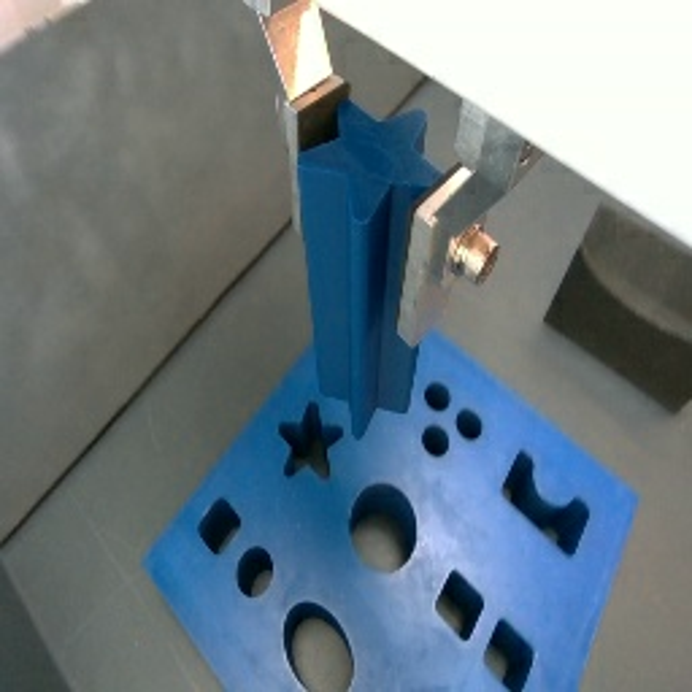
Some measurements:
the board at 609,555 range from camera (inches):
10.2
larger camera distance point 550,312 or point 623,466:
point 550,312
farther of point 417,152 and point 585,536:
point 585,536
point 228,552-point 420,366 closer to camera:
point 228,552
